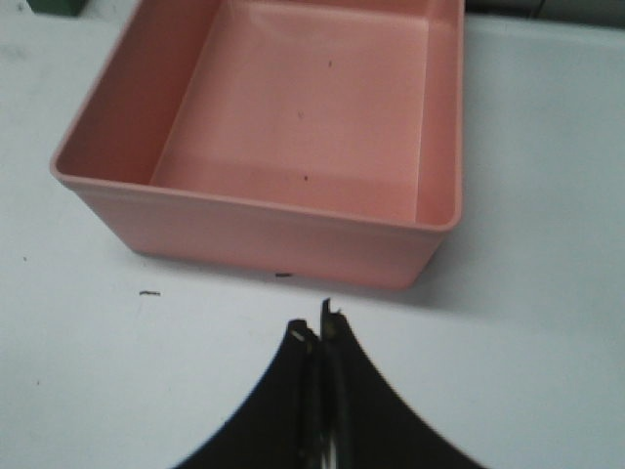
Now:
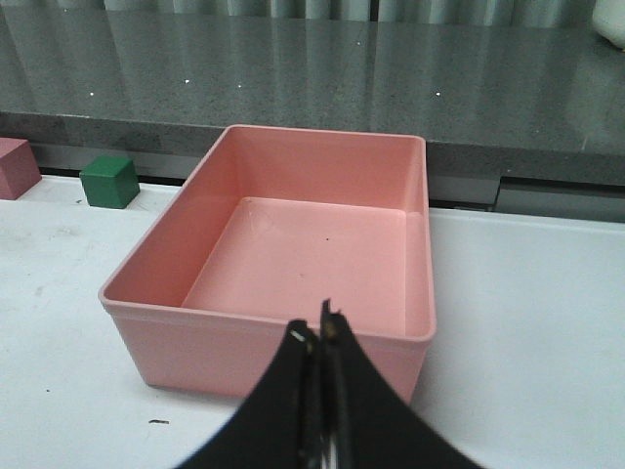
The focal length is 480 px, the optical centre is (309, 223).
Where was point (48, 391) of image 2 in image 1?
[25, 259]
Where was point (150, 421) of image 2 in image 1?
[140, 293]
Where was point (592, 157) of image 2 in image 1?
out of view
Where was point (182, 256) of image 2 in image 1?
[152, 97]
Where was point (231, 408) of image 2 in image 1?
[227, 277]
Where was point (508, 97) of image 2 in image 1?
out of view
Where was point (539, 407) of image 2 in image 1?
[557, 273]
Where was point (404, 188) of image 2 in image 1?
out of view
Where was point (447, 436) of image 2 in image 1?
[456, 305]
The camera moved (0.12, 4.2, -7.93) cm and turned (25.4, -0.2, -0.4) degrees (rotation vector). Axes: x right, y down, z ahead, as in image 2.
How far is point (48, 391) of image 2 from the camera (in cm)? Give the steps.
Match in image 1: (25, 259)
Lens distortion: small
Corrected for the turn = (25, 259) rotated by (-25.4, 0.2, 0.4) degrees = (-15, 494)
Shift in y = 494 - 391 = 103 px
Pixels from centre = 494 - 223 = 271 px
Depth = (focal length × move down - pixels from centre × move ahead) / shift = (480 × 4.2 - 271 × (-7.93)) / 103 = (2016 - (-2149.03)) / 103 = 4165.03 / 103 = 40.4 cm
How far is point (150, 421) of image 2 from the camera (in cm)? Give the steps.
Match in image 1: (140, 293)
Lens distortion: small
Corrected for the turn = (140, 293) rotated by (-25.4, 0.2, 0.4) degrees = (109, 541)
Shift in y = 541 - 421 = 120 px
Pixels from centre = 541 - 223 = 318 px
Depth = (focal length × move down - pixels from centre × move ahead) / shift = (480 × 4.2 - 318 × (-7.93)) / 120 = (2016 - (-2521.74)) / 120 = 4537.74 / 120 = 37.8 cm
